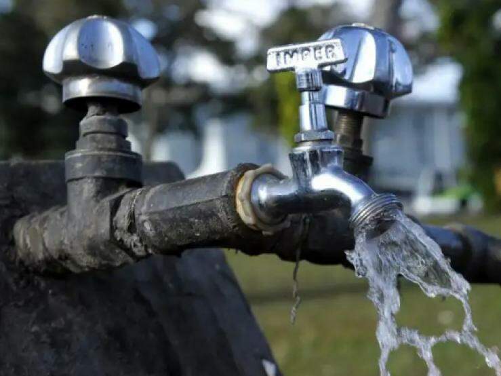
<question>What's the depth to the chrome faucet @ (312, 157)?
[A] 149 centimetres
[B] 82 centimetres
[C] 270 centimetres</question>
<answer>B</answer>
